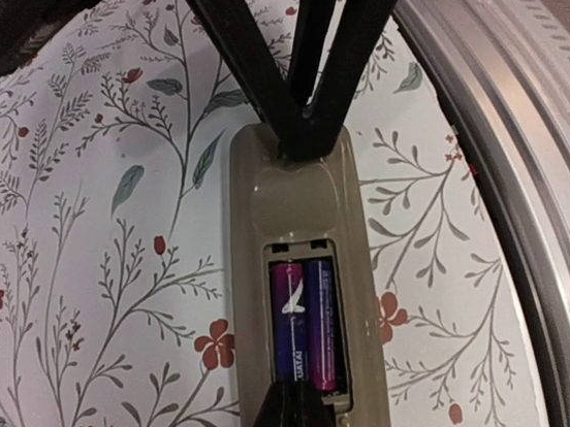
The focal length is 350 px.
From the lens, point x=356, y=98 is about 16.3 centimeters away.
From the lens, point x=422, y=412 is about 11.0 centimeters away.
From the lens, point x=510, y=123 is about 15.3 centimeters away.
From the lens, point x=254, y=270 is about 11.4 centimeters away.
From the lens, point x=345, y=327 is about 10.4 centimeters away.
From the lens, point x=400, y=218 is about 13.9 centimeters away.
